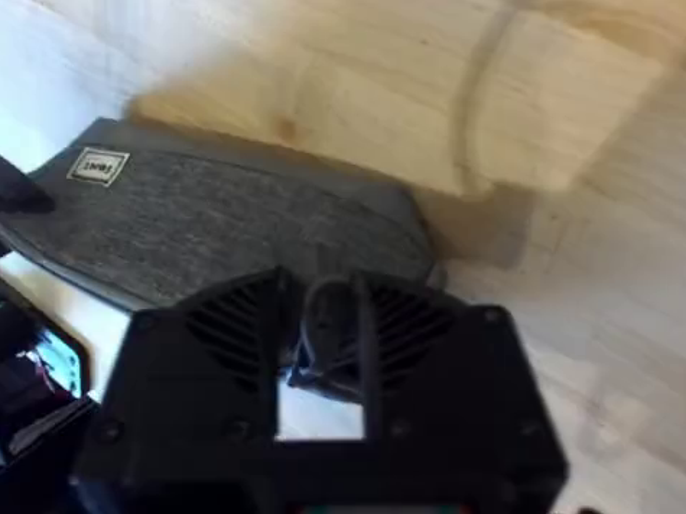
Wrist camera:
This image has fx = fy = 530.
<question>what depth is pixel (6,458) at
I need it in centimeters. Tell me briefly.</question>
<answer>The camera is separated from pixel (6,458) by 142.0 centimeters.</answer>
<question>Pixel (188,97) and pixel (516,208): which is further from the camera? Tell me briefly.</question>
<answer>Of the two, pixel (188,97) and pixel (516,208), the farther is pixel (188,97).</answer>
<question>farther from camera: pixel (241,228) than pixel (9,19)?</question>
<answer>no</answer>
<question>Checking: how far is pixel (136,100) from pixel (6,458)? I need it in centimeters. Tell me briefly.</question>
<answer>From pixel (136,100) to pixel (6,458) it is 152.3 centimeters.</answer>
